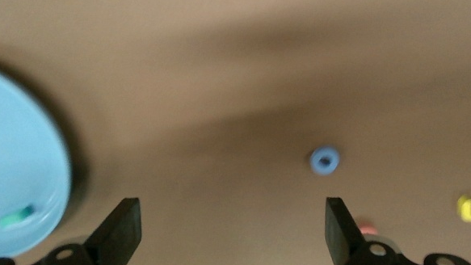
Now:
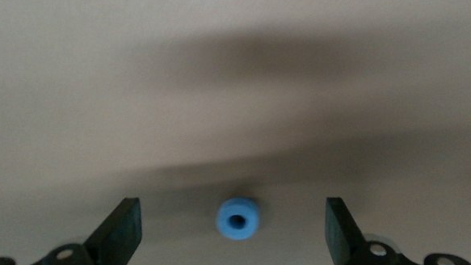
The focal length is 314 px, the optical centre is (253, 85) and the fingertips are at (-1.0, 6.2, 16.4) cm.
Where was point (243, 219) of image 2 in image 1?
[328, 160]
